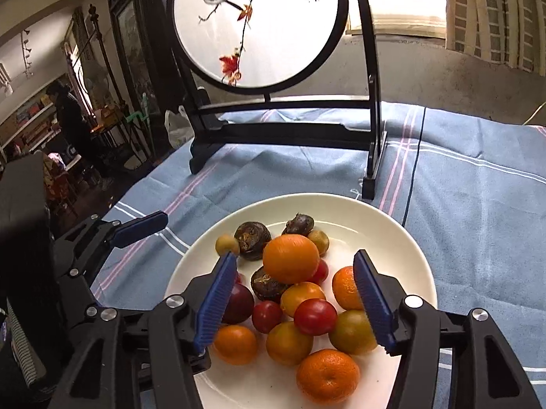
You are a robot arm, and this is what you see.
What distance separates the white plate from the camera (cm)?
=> about 20.3 centimeters
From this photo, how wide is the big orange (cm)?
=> about 4.7 centimeters
